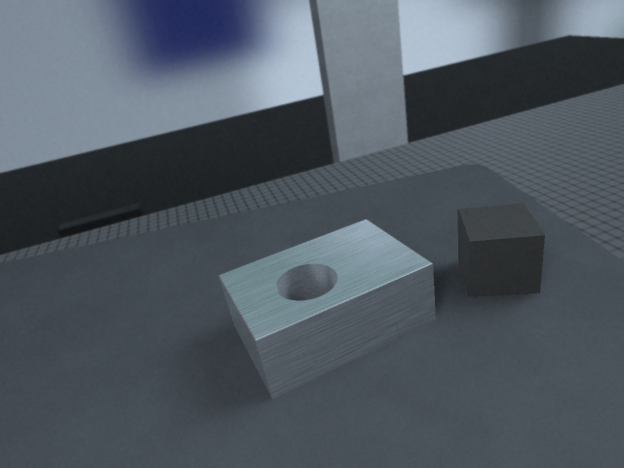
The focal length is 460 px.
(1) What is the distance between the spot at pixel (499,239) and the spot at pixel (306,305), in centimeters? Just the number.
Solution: 11.2
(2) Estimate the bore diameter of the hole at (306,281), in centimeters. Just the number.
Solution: 3.4
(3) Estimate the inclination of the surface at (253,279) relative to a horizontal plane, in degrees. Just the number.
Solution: 0
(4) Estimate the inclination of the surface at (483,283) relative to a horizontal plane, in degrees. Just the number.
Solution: 90
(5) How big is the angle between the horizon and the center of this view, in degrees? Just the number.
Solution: 28
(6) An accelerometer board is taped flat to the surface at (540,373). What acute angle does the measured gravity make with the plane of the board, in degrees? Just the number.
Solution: 90
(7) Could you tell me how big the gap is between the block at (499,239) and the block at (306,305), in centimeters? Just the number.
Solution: 2.8
